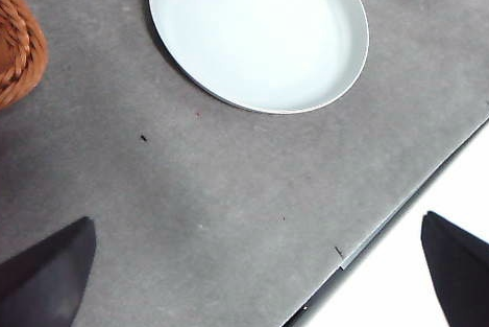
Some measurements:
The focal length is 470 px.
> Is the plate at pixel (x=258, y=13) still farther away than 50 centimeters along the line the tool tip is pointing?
No.
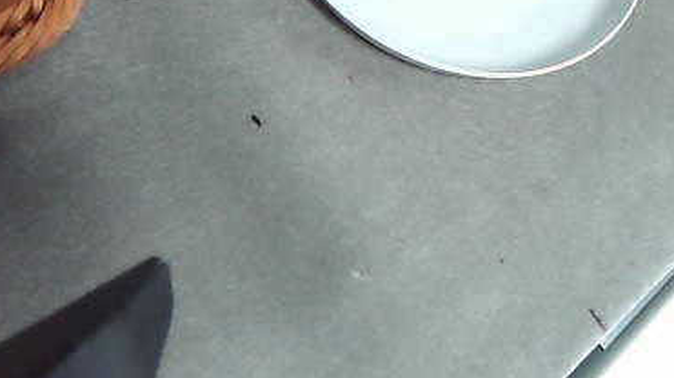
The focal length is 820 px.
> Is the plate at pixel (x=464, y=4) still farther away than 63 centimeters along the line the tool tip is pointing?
No.
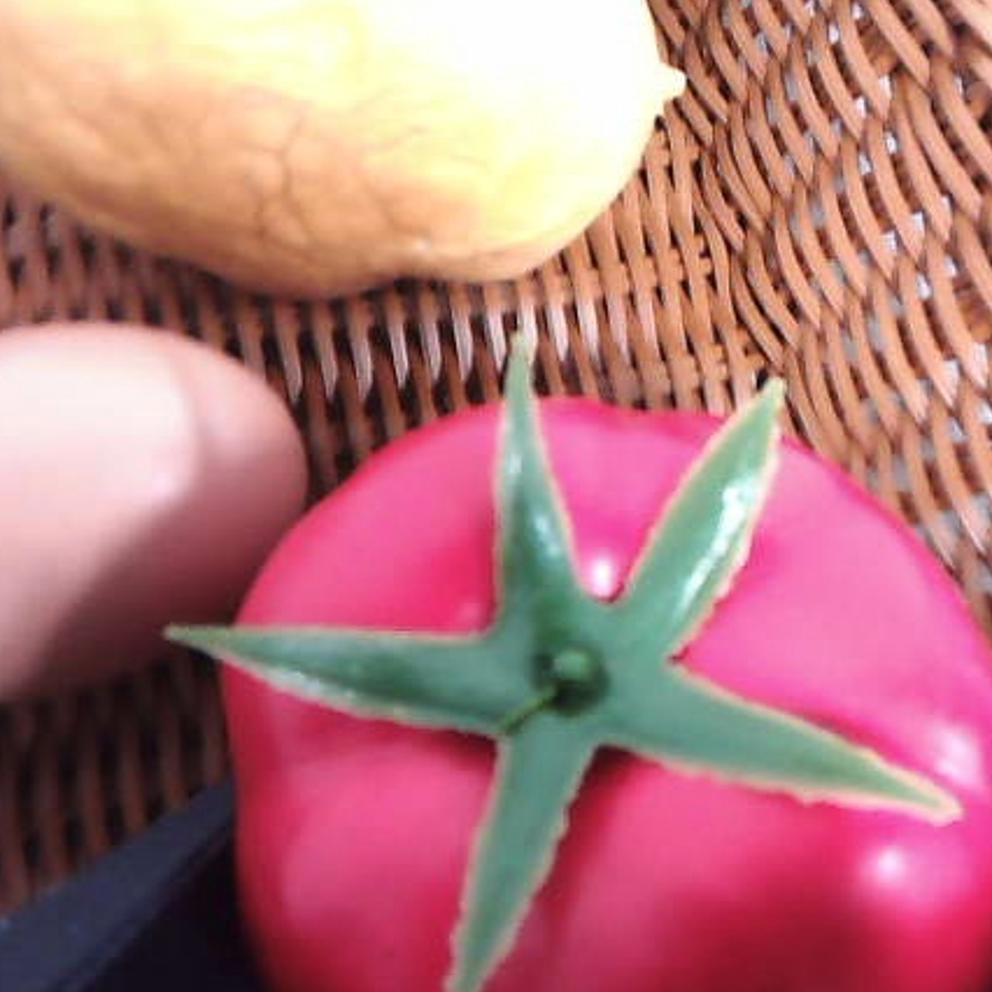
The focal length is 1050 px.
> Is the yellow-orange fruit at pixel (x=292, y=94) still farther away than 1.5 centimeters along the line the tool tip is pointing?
Yes.
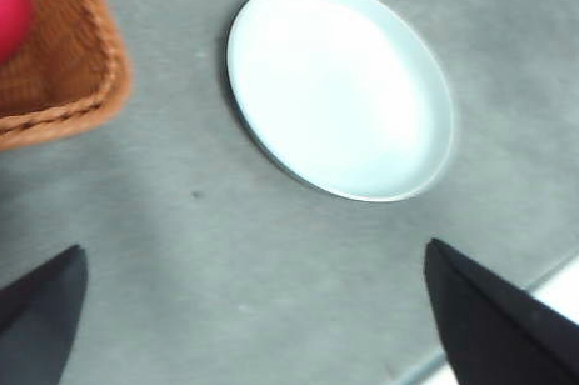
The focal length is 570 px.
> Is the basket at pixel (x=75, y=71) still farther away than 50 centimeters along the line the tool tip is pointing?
No.
